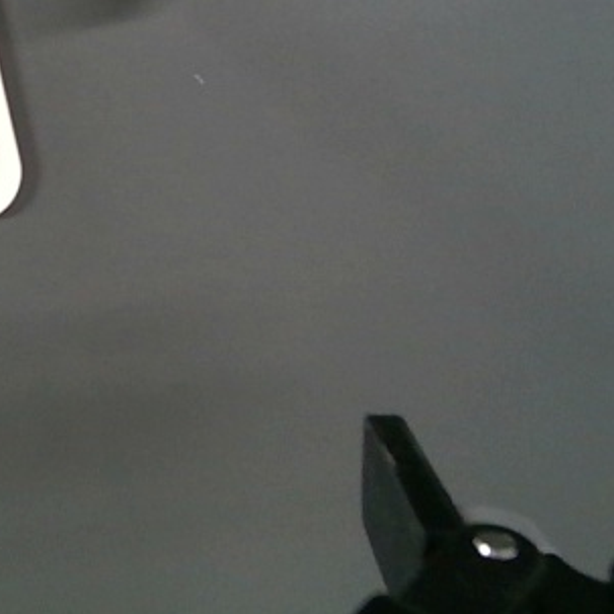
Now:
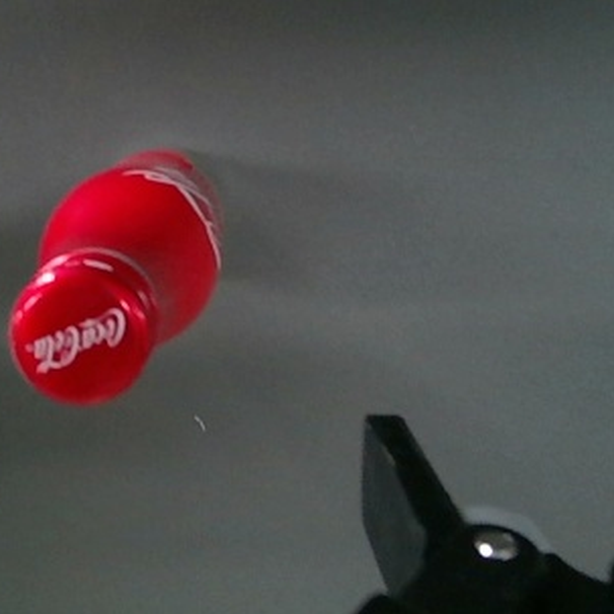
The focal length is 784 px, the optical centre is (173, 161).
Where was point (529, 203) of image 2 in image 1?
out of view
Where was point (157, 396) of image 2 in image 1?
[169, 65]
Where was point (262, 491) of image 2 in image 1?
[244, 120]
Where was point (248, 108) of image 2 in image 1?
out of view
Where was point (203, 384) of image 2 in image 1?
[198, 53]
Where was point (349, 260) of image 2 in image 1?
out of view
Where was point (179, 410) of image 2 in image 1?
[185, 73]
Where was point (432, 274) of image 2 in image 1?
out of view
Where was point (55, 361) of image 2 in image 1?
out of view
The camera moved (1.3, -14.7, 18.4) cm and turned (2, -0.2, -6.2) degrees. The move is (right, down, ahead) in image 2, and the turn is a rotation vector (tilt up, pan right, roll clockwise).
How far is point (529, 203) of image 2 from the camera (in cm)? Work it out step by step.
Same point in image 1: out of view, so can't triangulate
Depth ≈ 32.0 cm
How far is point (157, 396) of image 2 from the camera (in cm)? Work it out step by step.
Same point in image 1: (169, 65)
Lens distortion: small
Corrected for the turn = (169, 65) rotated by (-2, 0.2, 6.2) degrees = (181, 93)
Parallax in y = 93 - 396 = -303 px
Pixels from centre = 93 - 161 = -68 px
Depth = (focal length * move down - pixels from centre * move ahead) / parallax = (784 * (-14.7) - (-68) * 18.4) / (-303) = (-11524.8 - (-1251.2)) / (-303) = -10273.6 / (-303) = 33.9 cm
